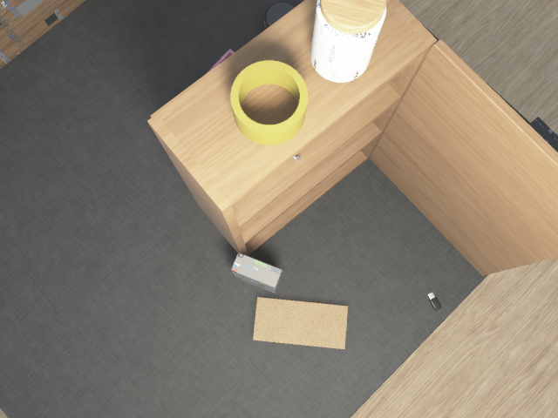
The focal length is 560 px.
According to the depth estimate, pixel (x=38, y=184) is 1261 mm from the camera.
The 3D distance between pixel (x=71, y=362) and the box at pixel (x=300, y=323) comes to 488 mm.
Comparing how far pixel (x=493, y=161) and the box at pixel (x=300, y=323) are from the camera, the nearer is pixel (x=493, y=161).
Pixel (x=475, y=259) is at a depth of 1191 mm.
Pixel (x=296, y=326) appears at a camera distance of 1180 mm.
